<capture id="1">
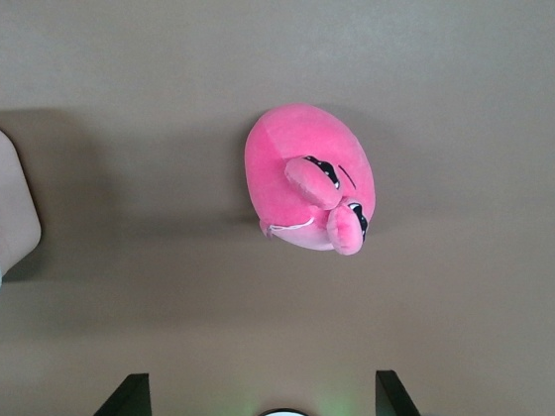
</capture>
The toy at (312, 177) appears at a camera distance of 34.8 cm.
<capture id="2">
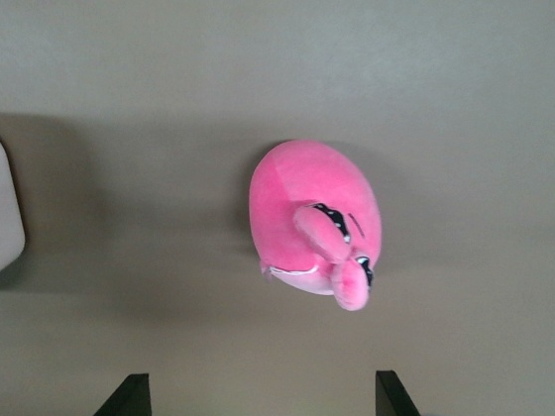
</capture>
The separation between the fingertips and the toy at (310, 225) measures 18.7 cm.
